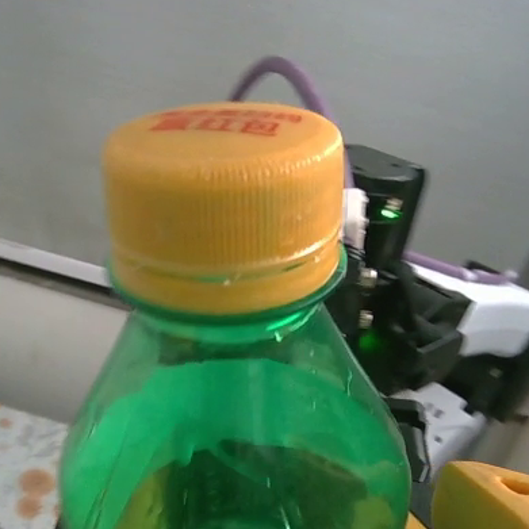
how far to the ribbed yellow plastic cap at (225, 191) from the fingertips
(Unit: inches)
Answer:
About 2.3 inches straight-line.
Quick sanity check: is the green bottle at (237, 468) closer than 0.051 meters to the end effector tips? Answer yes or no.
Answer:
yes
